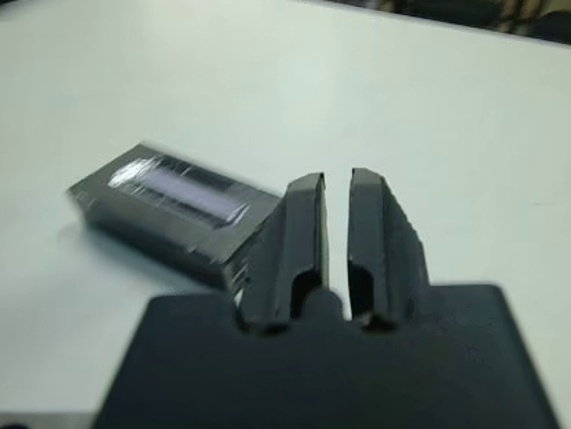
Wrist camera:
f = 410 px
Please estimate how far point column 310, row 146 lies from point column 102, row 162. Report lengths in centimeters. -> 15.1 centimeters
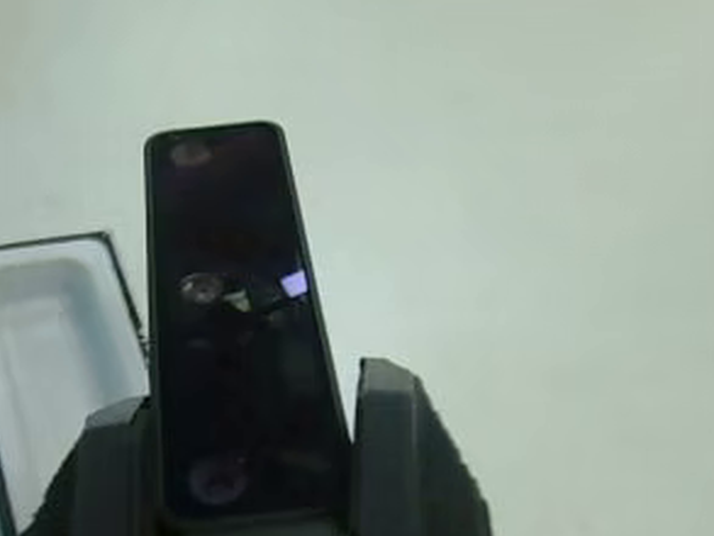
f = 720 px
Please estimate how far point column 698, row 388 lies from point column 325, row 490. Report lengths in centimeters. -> 21.6 centimeters
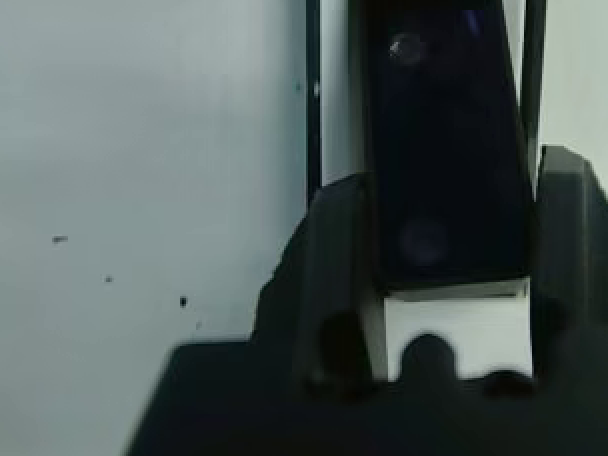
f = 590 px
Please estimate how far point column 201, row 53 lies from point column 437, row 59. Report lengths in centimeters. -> 6.5 centimeters
